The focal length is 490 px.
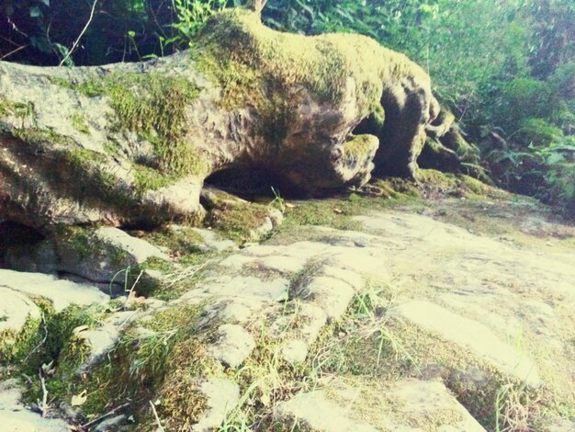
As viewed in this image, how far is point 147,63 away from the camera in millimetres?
3816

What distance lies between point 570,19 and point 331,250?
27.3ft

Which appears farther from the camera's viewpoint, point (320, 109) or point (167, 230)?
point (320, 109)

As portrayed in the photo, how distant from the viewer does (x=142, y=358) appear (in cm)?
200

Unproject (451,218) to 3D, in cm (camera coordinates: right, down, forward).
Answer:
(173, 2, 516)

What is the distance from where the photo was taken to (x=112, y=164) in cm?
331

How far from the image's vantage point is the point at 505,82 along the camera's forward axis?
8195 mm

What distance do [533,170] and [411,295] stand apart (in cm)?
514

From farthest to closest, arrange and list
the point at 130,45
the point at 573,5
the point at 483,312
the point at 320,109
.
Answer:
the point at 573,5, the point at 130,45, the point at 320,109, the point at 483,312

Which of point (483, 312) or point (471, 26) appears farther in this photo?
point (471, 26)

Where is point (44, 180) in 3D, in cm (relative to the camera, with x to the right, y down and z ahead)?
(-157, -23, 315)

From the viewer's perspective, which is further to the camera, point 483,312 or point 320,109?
point 320,109

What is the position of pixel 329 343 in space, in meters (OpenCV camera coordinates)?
(0.17, 0.53, 2.04)

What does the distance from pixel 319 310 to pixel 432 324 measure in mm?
494

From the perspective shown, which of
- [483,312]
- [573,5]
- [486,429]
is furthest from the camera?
[573,5]

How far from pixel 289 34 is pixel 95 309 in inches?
116

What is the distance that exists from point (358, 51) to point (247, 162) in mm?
1546

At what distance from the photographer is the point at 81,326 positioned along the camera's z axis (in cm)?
235

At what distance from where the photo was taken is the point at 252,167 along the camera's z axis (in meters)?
4.66

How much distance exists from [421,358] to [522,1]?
9908 mm

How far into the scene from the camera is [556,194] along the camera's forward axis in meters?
6.15

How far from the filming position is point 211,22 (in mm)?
4297

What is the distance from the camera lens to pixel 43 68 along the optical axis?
3410 millimetres
